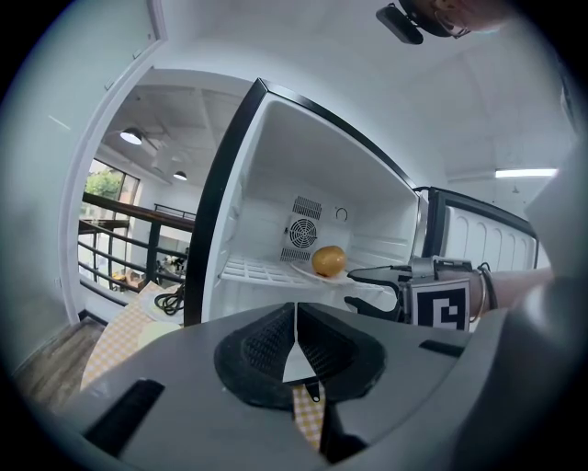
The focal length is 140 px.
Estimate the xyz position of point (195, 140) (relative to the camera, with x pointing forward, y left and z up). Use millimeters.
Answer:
(2522, 2402, 2288)

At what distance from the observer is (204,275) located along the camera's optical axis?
0.12 m

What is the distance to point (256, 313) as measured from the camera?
8.6cm

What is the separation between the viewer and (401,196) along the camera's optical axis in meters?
0.28

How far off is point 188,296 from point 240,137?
0.18 m

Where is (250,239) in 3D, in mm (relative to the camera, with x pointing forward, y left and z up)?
(340, 113, -11)

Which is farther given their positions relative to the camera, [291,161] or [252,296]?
[252,296]

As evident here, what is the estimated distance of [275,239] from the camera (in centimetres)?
36.3

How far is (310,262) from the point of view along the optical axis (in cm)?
40.6

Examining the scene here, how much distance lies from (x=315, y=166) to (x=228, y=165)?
7.88 inches

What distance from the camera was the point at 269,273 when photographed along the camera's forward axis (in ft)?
0.76

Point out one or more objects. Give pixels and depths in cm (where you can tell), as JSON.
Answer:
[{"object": "dark railing", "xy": [120, 249]}, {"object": "wire shelf", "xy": [253, 269]}, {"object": "white plate", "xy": [302, 271]}, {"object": "fridge door", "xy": [478, 240]}, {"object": "fan vent", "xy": [300, 235], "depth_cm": 38.9}, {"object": "yellow-orange fruit", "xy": [328, 260], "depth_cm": 26.5}]

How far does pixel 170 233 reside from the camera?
3394 millimetres

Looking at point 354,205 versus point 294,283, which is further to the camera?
point 354,205

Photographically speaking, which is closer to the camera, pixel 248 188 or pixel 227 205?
pixel 227 205

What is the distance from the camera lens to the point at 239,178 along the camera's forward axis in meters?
0.14

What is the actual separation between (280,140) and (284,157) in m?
0.05

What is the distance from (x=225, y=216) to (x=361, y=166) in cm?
24.8
